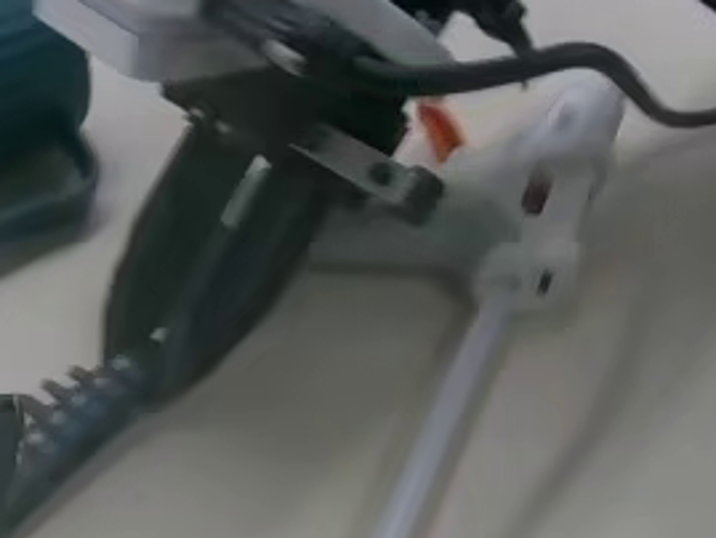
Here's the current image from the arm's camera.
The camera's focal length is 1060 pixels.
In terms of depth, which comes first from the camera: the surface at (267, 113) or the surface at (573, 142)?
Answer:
The surface at (267, 113)
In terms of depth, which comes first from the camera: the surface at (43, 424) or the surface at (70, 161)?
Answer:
The surface at (43, 424)
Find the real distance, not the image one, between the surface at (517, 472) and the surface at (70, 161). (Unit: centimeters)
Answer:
17.8cm
